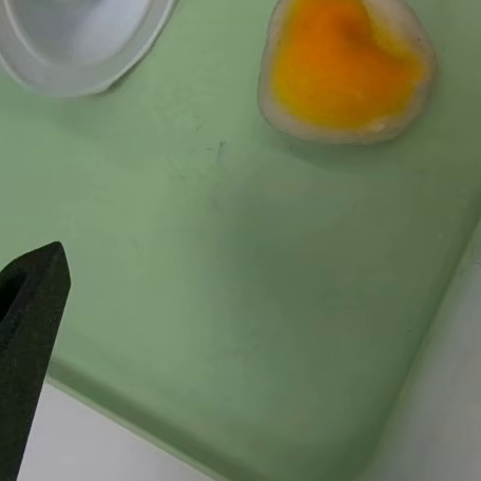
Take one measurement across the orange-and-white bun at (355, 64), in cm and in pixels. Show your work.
Actual size ≈ 5.9 cm
Edge pixels: (262, 61), (434, 68)
Size in pixels = sqrt((434 - 262)^2 + (68 - 61)^2) = 172 px
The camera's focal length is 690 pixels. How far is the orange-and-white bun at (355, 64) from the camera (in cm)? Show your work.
Distance from the camera = focal length * actual size / size in pixels = 690 * 5.9 / 172 = 23.7 cm
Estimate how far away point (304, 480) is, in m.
0.249
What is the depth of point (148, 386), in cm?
27.2
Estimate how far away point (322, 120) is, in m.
0.234
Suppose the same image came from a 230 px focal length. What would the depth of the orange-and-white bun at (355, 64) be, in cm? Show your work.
Distance from the camera = focal length * actual size / size in pixels = 230 * 5.9 / 172 = 7.9 cm
